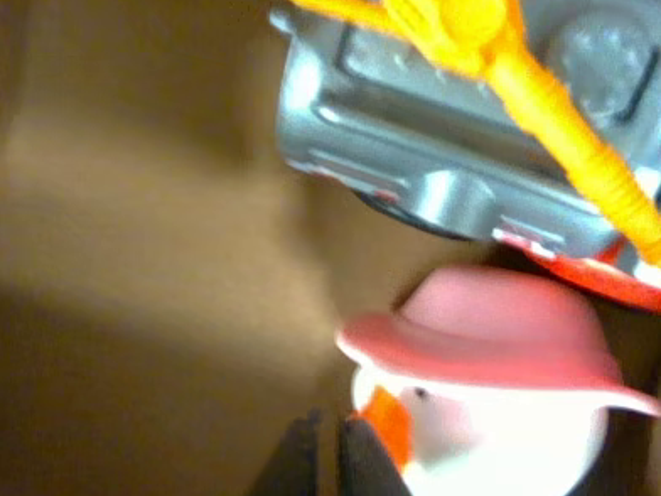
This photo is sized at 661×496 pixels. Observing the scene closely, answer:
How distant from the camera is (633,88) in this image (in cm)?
6.2

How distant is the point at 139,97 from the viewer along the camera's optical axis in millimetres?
144

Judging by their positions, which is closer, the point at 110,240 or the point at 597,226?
the point at 597,226

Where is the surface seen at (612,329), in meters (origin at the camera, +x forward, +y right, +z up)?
(0.142, 0.073, -0.021)

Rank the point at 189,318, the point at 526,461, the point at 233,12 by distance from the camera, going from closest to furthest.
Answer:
the point at 526,461, the point at 233,12, the point at 189,318

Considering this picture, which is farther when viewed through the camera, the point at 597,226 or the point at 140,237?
the point at 140,237

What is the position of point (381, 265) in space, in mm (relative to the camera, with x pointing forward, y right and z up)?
(148, 14, -5)

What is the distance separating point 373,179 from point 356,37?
1.9cm

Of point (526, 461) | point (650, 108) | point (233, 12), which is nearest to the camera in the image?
point (650, 108)

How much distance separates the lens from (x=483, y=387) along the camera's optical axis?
3.90 inches

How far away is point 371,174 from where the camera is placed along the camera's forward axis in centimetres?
7.5

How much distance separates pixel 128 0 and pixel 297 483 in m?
0.125

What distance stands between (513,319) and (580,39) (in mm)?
65

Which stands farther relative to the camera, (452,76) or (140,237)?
(140,237)

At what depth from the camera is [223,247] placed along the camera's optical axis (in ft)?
0.497

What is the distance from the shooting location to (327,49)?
6.6 cm

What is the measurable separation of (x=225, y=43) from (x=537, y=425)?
114mm

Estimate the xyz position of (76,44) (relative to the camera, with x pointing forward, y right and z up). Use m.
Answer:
(0.143, -0.067, 0.053)

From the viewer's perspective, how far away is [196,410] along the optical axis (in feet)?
0.539

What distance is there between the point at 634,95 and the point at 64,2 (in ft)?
0.451

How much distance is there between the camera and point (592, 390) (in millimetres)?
99

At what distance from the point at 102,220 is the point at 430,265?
0.092 m

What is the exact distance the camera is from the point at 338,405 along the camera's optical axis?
0.159 metres
